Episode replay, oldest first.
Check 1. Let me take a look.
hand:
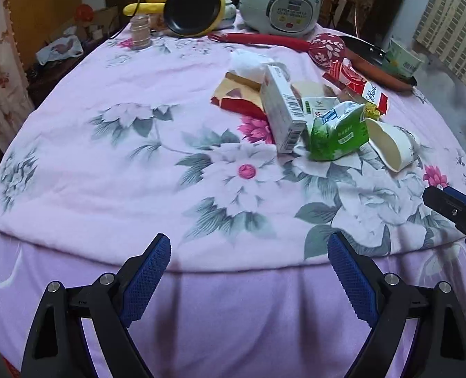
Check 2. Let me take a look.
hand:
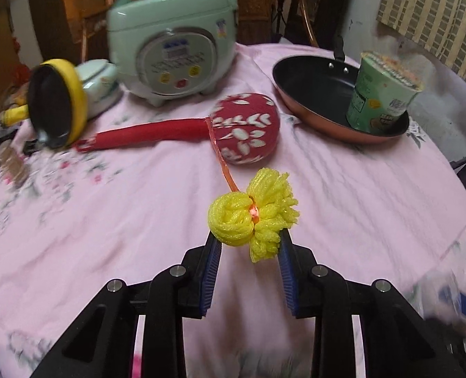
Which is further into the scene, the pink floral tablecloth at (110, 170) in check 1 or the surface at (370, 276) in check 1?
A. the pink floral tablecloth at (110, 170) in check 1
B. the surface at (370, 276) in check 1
A
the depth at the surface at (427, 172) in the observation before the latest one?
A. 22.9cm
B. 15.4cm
A
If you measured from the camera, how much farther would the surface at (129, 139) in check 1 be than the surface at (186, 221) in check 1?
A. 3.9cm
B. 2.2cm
A
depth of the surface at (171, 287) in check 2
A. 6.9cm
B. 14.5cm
A
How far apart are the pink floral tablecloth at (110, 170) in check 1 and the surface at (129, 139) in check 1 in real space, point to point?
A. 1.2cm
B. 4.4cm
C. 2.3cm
B
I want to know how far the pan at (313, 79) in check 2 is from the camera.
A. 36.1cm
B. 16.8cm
A
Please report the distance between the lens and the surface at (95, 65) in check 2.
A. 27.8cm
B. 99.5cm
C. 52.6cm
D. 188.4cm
A
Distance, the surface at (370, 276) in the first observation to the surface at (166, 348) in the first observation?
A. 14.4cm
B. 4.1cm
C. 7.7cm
A
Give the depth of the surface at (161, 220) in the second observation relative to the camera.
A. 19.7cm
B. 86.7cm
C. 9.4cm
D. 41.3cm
A
